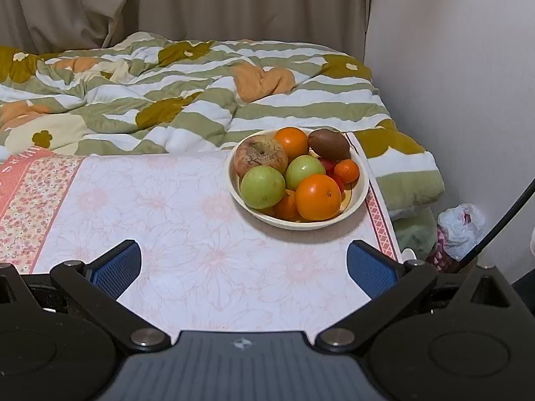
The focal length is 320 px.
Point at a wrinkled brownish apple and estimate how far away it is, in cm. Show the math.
Position in the image: (259, 149)
Edge pixels: (234, 158), (285, 153)
Span in pixels = sqrt((285 - 234)^2 + (158 - 153)^2) = 51 px
Physical span ≈ 6.8 cm
Depth = focal length * physical span / span in pixels = 320 * 6.8 / 51 = 42.7 cm
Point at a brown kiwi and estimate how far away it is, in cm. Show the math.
Position in the image: (327, 143)
Edge pixels: (309, 145), (349, 145)
Span in pixels = 349 - 309 = 40 px
Physical span ≈ 5.8 cm
Depth = focal length * physical span / span in pixels = 320 * 5.8 / 40 = 46.4 cm
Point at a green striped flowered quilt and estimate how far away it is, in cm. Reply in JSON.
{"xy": [146, 94], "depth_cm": 105.1}
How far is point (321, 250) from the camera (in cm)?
37.8
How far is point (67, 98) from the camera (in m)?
1.004
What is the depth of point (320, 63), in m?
1.154
